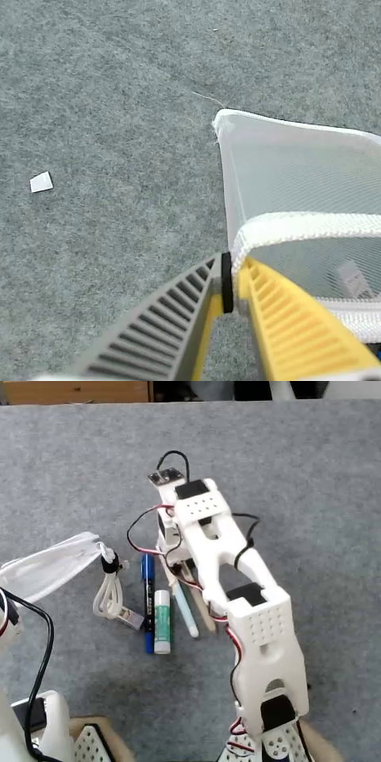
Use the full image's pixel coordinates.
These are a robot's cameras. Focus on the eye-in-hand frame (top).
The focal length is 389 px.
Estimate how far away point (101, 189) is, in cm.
28.1
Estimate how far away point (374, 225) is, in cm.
12.7
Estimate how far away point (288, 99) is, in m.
0.314
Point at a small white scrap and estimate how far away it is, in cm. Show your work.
Pixel: (42, 180)
Endpoints: (30, 184), (51, 179)
Size in pixels = sqrt((51 - 30)^2 + (184 - 179)^2) = 22 px
Real size: about 1.5 cm
Depth = focal length * real size / size in pixels = 389 * 1.5 / 22 = 26.5 cm
